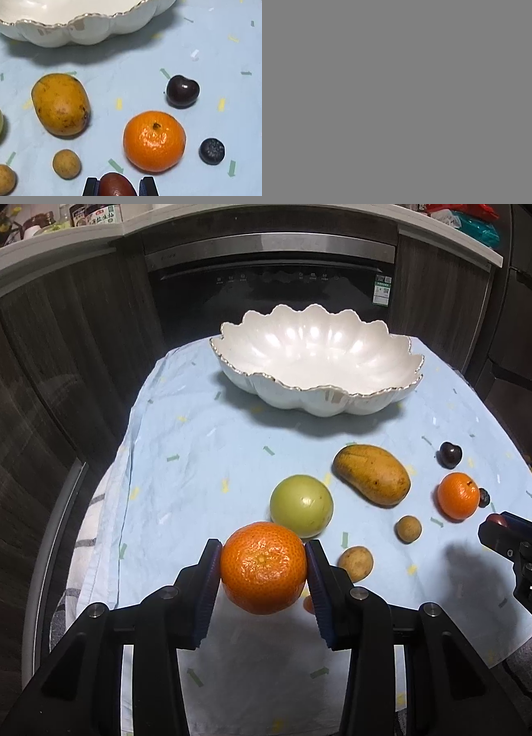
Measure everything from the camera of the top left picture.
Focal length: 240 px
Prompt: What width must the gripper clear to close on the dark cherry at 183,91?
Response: Close to 29 mm.

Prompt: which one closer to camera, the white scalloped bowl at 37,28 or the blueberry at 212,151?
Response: The closer one is the blueberry.

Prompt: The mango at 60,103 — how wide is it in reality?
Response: About 46 mm across.

